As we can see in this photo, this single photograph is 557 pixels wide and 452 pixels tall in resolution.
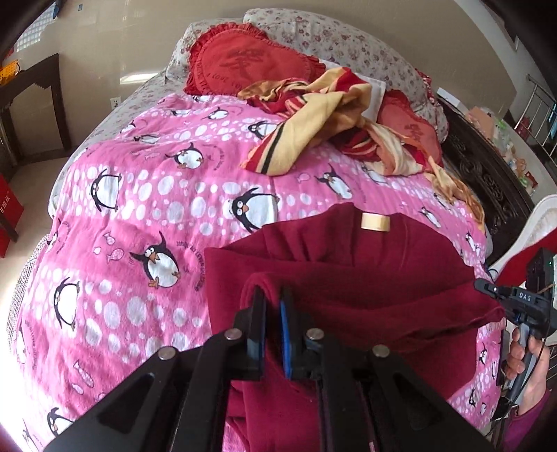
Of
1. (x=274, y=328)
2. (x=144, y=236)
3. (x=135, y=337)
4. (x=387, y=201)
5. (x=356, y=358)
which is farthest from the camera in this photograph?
(x=387, y=201)

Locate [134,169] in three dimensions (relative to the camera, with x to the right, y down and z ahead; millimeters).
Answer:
(-158, -80, 206)

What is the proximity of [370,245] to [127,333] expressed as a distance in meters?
0.264

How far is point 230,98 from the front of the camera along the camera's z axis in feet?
1.488

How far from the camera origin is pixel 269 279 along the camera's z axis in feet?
0.420

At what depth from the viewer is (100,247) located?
6.47 inches

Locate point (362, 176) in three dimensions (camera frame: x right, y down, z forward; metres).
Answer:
(0.143, -0.094, 0.295)

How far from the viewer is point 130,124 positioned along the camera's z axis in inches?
12.32

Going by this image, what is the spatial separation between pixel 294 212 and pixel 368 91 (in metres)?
0.249

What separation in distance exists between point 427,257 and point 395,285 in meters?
0.077

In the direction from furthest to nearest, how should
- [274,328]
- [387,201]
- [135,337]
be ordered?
[387,201], [135,337], [274,328]

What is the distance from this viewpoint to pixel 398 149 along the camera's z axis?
1.013ft

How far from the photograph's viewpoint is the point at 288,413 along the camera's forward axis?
0.113 metres

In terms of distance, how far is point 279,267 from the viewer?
0.596 feet

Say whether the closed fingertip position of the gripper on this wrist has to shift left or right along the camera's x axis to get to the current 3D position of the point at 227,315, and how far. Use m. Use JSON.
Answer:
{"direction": "left", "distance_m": 0.032}

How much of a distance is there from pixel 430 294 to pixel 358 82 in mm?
333

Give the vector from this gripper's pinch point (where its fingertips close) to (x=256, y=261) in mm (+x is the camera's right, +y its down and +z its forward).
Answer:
(-11, -14, 50)

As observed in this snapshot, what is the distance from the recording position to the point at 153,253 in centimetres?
18.1

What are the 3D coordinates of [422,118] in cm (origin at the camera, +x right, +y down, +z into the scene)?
(69.7, -54.3, 67.0)

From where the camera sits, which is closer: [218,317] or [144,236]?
[218,317]

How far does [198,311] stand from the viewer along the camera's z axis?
0.561 ft

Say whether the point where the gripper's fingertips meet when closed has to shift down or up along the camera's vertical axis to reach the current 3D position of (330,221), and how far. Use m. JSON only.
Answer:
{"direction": "up", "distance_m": 0.051}

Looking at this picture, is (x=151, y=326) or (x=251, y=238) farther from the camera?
(x=251, y=238)

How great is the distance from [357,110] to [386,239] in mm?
199

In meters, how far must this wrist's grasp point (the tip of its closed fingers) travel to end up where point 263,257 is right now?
0.070

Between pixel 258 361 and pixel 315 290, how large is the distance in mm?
115

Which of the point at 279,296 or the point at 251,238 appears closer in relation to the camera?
the point at 279,296
